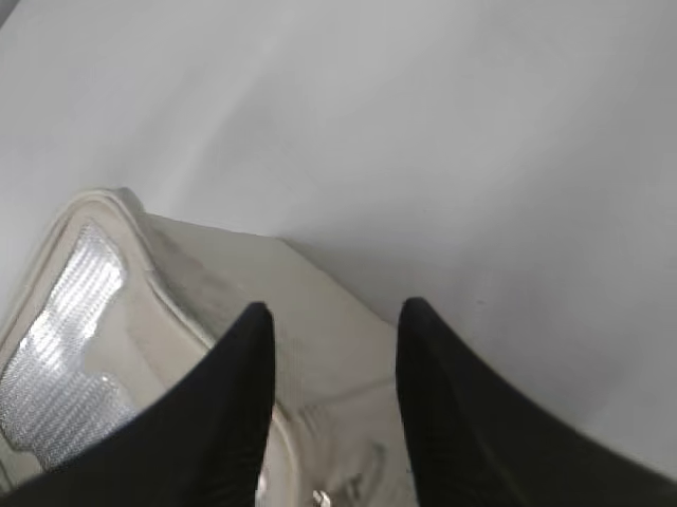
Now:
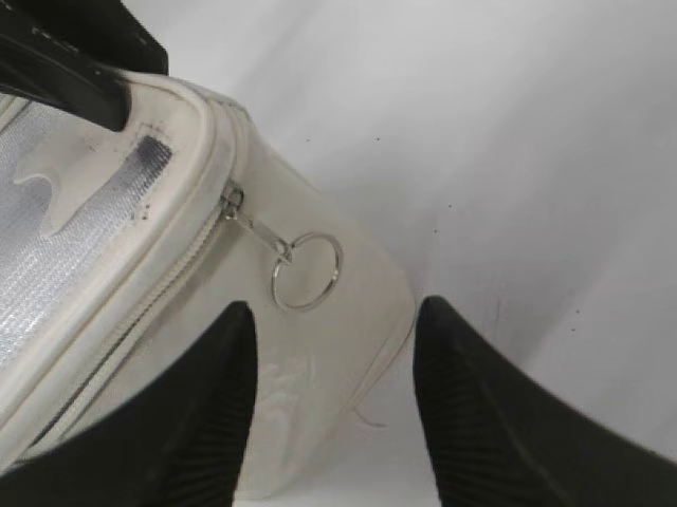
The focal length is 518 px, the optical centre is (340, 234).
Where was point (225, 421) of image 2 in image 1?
on the gripper
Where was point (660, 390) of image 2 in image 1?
out of view
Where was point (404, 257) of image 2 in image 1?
hidden
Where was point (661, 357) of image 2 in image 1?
out of view
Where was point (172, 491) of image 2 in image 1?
on the gripper
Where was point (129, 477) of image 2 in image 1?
on the gripper
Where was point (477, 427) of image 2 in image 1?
on the gripper
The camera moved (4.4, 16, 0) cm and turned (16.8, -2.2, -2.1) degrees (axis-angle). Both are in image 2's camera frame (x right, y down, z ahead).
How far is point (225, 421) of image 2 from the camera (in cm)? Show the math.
Same point in image 1: it moves with the camera, so can't triangulate
Depth ≈ 9.4 cm
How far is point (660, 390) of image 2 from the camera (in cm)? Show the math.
Same point in image 1: out of view, so can't triangulate
Depth ≈ 19.8 cm
